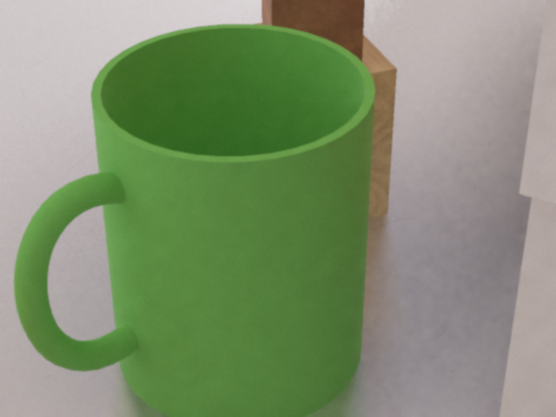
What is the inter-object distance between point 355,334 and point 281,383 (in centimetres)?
3.4

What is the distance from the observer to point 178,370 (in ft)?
1.240

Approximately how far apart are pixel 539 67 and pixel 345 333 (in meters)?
0.138

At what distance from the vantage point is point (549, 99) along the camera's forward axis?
0.283m

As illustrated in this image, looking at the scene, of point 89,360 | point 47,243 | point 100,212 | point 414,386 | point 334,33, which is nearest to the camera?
point 47,243

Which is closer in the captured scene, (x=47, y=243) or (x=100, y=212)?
(x=47, y=243)

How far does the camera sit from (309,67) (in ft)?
1.301

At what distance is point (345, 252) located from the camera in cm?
36.8

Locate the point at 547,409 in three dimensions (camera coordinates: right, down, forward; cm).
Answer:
(8.4, 6.2, 36.4)

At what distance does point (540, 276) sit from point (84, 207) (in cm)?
13.4

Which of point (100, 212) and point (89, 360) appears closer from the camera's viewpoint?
point (89, 360)

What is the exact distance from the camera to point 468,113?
0.558 metres

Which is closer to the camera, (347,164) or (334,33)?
(347,164)

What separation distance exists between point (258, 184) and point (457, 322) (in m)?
0.132

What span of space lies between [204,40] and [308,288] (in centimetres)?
9.6

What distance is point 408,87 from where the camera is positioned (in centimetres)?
57.9

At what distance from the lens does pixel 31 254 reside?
341 mm

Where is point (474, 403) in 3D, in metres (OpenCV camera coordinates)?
(0.067, 0.066, 0.398)

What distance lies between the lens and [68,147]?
53.4cm

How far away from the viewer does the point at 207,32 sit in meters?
0.397

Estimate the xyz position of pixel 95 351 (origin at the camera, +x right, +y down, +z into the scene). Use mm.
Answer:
(-59, 46, 376)

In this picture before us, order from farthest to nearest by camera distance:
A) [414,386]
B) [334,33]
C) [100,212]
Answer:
[100,212]
[334,33]
[414,386]
